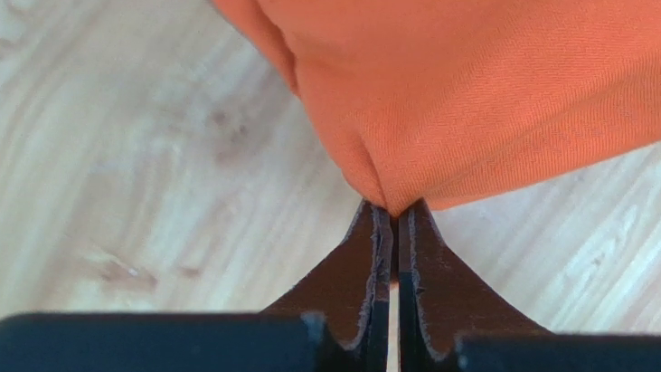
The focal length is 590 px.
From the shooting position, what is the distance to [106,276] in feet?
0.97

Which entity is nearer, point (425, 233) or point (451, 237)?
point (425, 233)

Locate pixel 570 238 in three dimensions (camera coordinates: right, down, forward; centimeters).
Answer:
(12.2, 2.7, 28.9)

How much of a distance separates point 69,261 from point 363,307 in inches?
9.75

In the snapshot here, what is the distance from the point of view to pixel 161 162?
0.28 meters

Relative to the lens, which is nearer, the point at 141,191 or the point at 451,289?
the point at 451,289

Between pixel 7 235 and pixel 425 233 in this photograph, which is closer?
pixel 425 233

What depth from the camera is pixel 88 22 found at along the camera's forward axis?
0.25m

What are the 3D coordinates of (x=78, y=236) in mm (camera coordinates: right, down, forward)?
(-116, 23, 289)

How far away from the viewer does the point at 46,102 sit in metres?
0.27

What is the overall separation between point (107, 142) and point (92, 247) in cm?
5.3

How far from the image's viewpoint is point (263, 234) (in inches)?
11.37

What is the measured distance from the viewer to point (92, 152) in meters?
0.27

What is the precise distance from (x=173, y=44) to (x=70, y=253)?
0.368ft

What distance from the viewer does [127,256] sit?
0.962ft

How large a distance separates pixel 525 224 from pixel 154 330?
0.27 metres

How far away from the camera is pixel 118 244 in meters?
0.29
